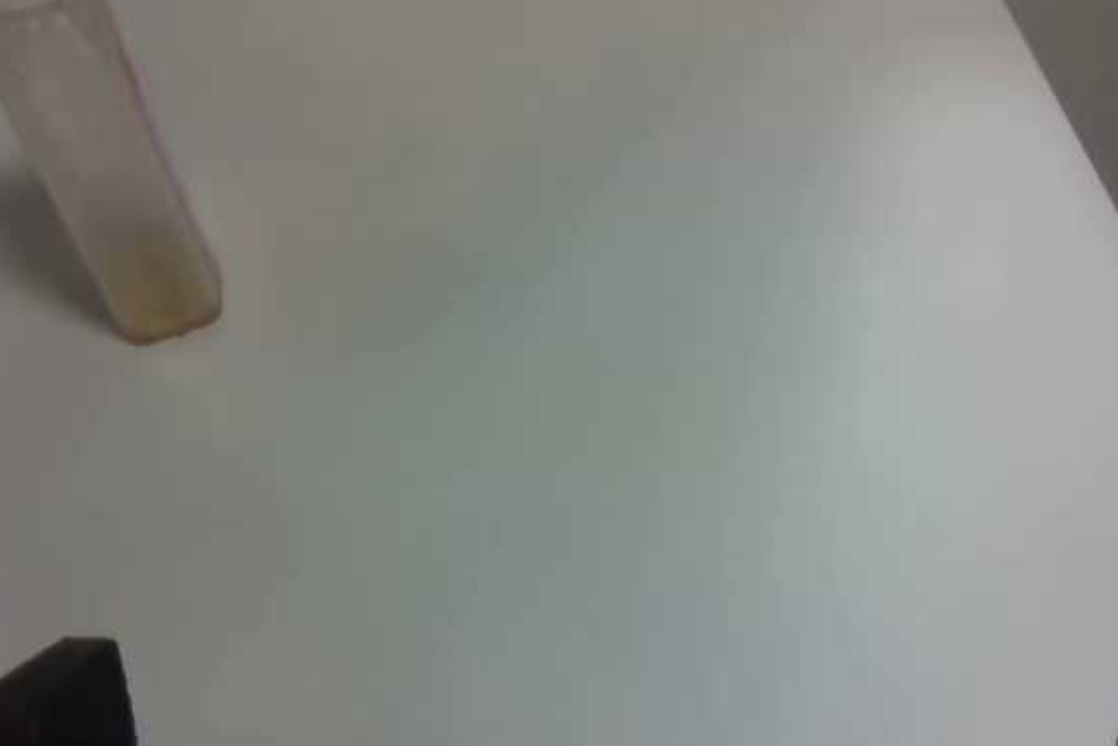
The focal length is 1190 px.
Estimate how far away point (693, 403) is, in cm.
43.8
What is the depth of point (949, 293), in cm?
47.2
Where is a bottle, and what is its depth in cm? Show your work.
Position in the image: (53, 63)
Edge pixels: (37, 171), (149, 124)
Apparent span = sqrt((149 - 37)**2 + (171 - 124)**2) = 121 px
Actual span ~ 3.8 cm
Depth = focal length * actual span / apparent span = 1190 * 3.8 / 121 = 37.4 cm
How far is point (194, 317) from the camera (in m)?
0.45
